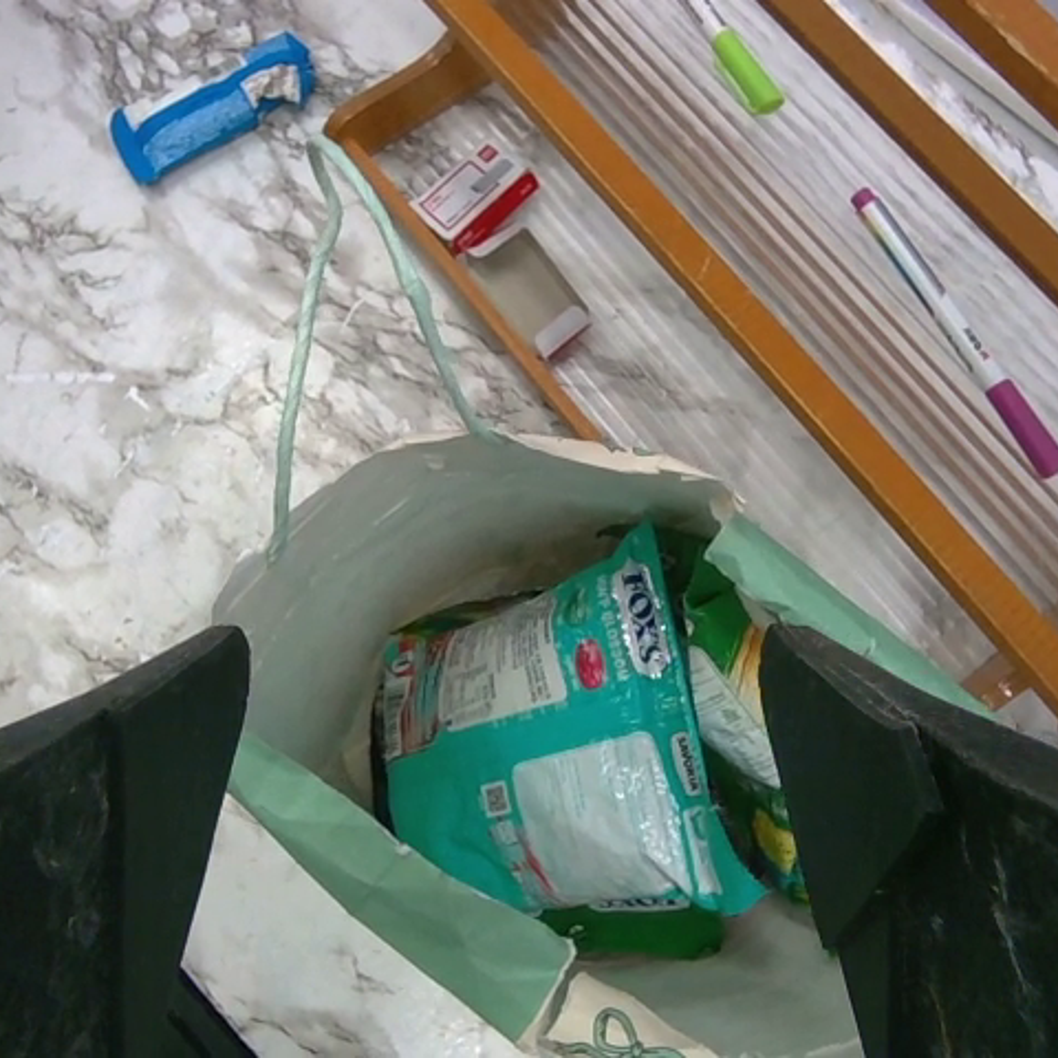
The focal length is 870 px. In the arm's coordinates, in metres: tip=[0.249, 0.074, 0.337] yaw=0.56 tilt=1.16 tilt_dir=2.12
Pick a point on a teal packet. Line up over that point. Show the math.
Teal packet: at (536, 726)
Where the gripper would land: (509, 715)
Gap right in the picture ≈ 0.010 m
Gap up in the picture ≈ -0.004 m
Picture right, in the arm's axes = (cos(yaw), sin(yaw)) = (cos(0.56), sin(0.56)) = (0.847, 0.531)
Picture up, in the arm's axes = (-sin(yaw), cos(yaw)) = (-0.531, 0.847)
Move = gap right · picture right + gap up · picture up = 0.010 · (0.847, 0.531) + (-0.004) · (-0.531, 0.847) = (0.011, 0.002) m
New position = tip + move = (0.249, 0.074) + (0.011, 0.002) = (0.260, 0.076) m
Length of the move = √(0.011² + 0.002²) = 0.011 m
Lined up to begin with (within 0.02 m)? 0.011 < 0.02, so yes
